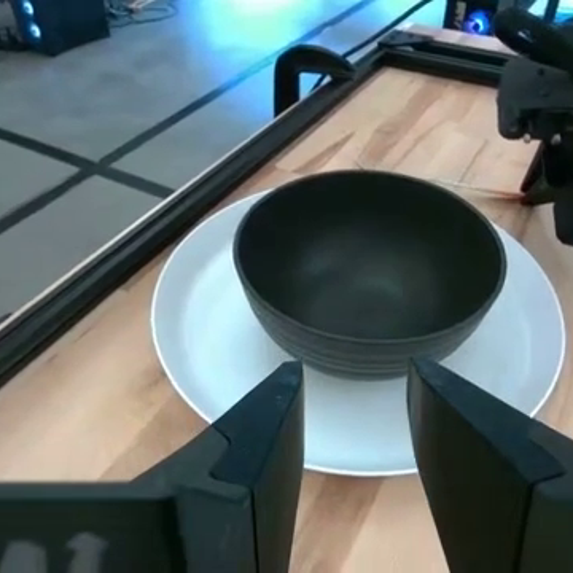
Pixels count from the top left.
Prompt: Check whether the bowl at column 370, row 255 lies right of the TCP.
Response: yep

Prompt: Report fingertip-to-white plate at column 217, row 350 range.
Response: around 21.9 centimeters

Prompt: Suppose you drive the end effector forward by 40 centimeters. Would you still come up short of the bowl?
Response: nope

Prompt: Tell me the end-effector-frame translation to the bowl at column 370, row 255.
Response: 3.2 centimeters to the right, then 4.0 centimeters down, then 24.1 centimeters forward

